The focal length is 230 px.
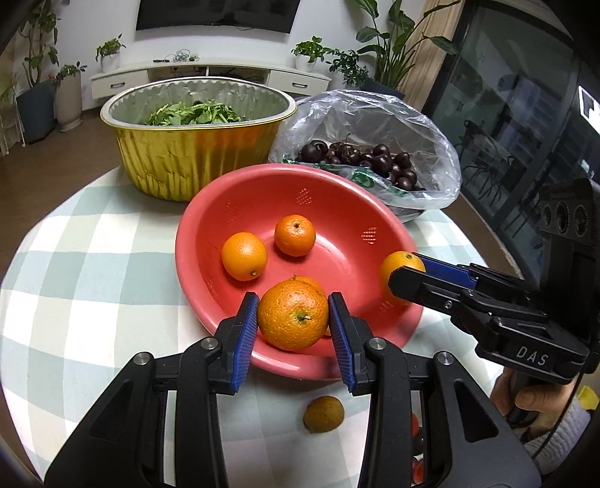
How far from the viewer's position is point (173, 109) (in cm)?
27.4

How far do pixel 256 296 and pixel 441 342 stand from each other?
0.214 metres

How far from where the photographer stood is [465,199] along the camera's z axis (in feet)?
6.309

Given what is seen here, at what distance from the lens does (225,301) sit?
0.542ft

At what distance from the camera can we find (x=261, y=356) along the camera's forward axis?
0.348 feet

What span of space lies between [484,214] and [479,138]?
3.070ft

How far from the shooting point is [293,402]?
138mm

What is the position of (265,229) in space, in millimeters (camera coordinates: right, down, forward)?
(-28, -11, 233)

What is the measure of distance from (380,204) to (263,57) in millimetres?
2173

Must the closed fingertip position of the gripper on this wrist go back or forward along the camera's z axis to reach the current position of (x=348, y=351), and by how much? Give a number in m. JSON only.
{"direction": "back", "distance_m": 0.053}

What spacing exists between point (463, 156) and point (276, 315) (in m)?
3.012

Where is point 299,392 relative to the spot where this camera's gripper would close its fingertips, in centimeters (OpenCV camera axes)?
(0.5, 7.7, 1.4)

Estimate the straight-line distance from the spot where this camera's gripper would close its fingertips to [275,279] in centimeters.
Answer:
7.6

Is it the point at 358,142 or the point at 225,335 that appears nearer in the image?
the point at 225,335

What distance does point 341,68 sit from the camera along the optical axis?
1.637 metres

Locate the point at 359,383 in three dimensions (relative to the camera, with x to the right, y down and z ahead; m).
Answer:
(0.022, 0.048, 0.065)

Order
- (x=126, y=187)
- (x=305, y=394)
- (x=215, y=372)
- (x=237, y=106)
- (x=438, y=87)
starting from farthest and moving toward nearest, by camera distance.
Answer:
(x=438, y=87), (x=237, y=106), (x=126, y=187), (x=305, y=394), (x=215, y=372)

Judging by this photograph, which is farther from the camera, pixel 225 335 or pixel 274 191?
pixel 274 191

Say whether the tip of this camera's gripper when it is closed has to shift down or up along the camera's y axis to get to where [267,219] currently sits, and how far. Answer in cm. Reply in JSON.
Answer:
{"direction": "up", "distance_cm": 5.6}

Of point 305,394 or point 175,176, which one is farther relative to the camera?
point 175,176

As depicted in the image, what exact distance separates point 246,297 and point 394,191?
20.4 cm

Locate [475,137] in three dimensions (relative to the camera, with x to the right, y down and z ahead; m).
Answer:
(2.121, -1.204, 1.859)

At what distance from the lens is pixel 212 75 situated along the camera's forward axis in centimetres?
152.0

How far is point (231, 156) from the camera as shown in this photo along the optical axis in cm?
21.0

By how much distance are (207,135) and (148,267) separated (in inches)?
5.01

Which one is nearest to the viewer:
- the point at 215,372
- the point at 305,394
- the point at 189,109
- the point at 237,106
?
the point at 215,372

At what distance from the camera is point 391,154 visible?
36.7cm
